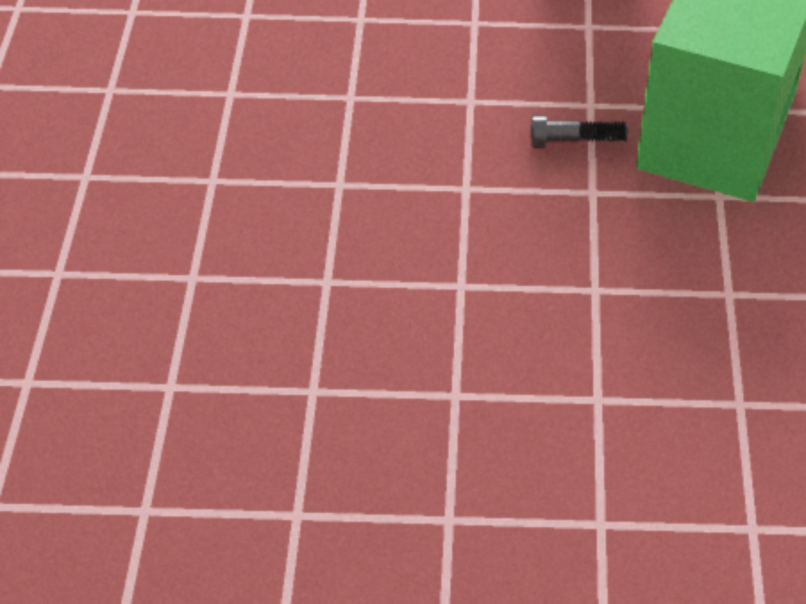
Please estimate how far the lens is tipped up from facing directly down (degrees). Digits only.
39

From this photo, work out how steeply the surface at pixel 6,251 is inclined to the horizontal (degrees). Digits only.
0

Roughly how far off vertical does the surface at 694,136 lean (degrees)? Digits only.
0

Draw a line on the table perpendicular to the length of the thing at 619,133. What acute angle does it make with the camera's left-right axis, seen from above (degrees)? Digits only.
87

